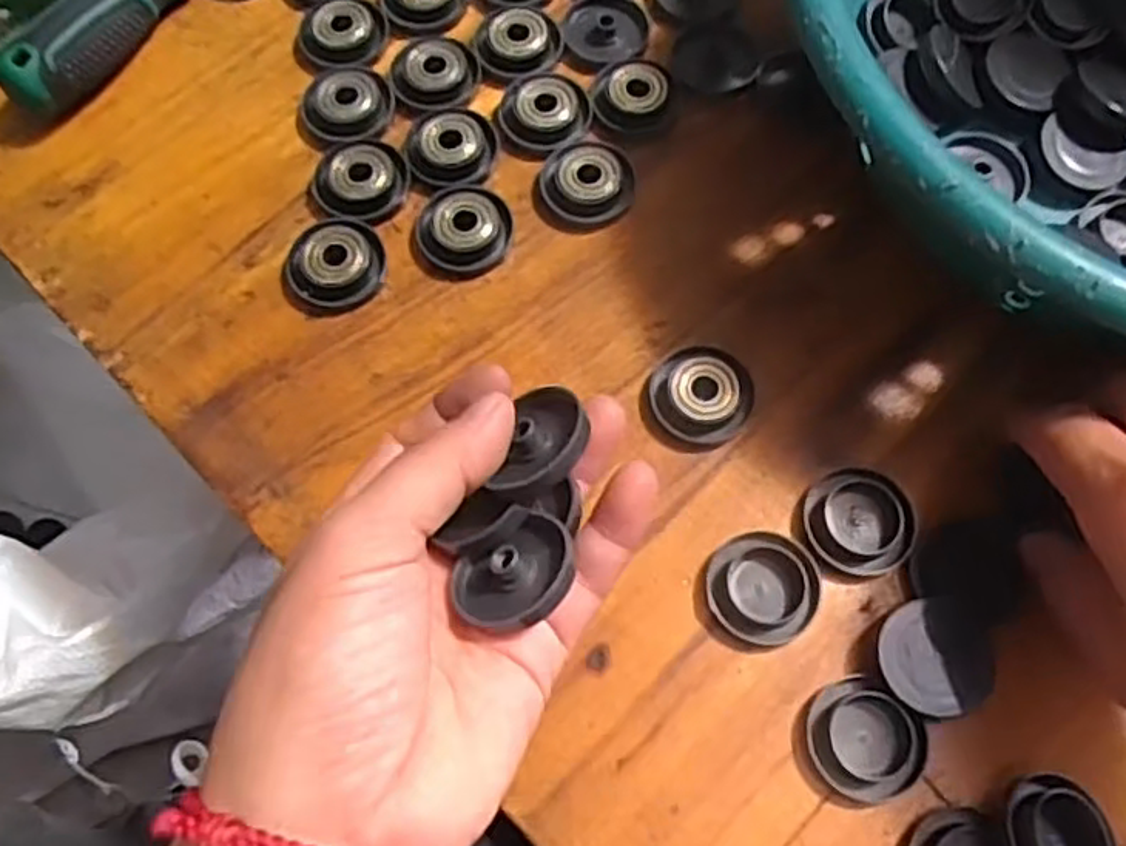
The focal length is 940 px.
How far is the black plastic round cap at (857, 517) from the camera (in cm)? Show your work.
Endpoints: (799, 525), (916, 525)
True span ≈ 3.5 cm
Span in pixels = 916 − 799 = 117 px
Depth = focal length × true span / span in pixels = 940 × 3.5 / 117 = 28.1 cm
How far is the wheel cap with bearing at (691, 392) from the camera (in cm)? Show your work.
Endpoints: (642, 398), (755, 398)
True span ≈ 3.6 cm
Span in pixels = 755 − 642 = 113 px
Depth = focal length × true span / span in pixels = 940 × 3.6 / 113 = 29.9 cm
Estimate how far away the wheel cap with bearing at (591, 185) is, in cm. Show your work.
Endpoints: (536, 185), (634, 185)
True span ≈ 3.4 cm
Span in pixels = 634 − 536 = 98 px
Depth = focal length × true span / span in pixels = 940 × 3.4 / 98 = 32.6 cm
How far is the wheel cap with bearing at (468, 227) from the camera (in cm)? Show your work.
Endpoints: (412, 232), (512, 232)
True span ≈ 3.4 cm
Span in pixels = 512 − 412 = 100 px
Depth = focal length × true span / span in pixels = 940 × 3.4 / 100 = 32.0 cm
